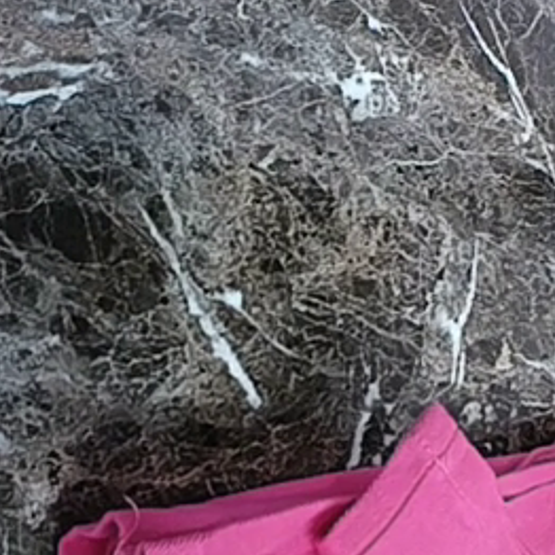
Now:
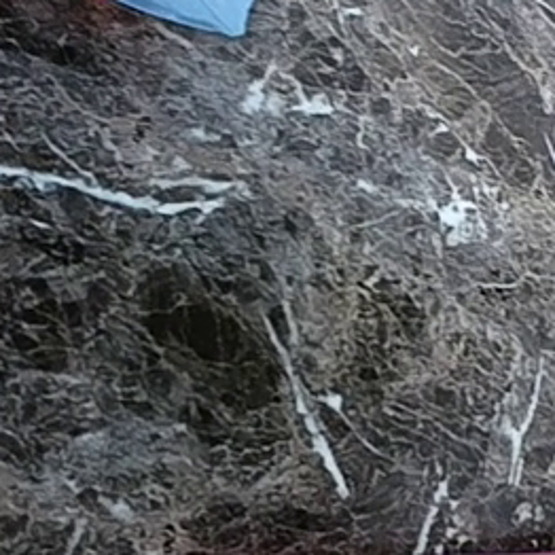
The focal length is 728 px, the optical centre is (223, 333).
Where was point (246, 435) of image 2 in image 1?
[132, 343]
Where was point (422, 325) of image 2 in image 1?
[331, 208]
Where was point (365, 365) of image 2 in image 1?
[266, 256]
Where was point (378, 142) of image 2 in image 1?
[262, 13]
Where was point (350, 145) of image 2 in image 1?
[230, 16]
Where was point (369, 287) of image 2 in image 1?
[264, 169]
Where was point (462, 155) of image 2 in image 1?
[364, 24]
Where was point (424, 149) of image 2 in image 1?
[318, 18]
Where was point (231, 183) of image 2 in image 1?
[91, 65]
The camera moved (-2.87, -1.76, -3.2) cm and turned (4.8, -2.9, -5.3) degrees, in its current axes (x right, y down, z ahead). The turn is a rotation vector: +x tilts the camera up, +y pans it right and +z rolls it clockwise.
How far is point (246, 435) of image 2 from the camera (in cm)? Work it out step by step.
In image 1: (132, 343)
Lens distortion: small
With the camera's turn undone = (132, 343) rotated by (-4.8, 2.9, 5.3) degrees = (166, 397)
Shift in x = 166 - 246 = -80 px
Pixels from centre = 166 - 223 = -57 px
Depth = (focal length * move right - pixels from centre * move ahead) / shift = (728 * (-2.87) - (-57) * (-3.2)) / (-80) = (-2089.36 - 182.4) / (-80) = -2271.76 / (-80) = 28.4 cm
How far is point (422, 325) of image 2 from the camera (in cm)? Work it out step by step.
In image 1: (331, 208)
Lens distortion: too large to triangulate
Depth ~ 32.1 cm
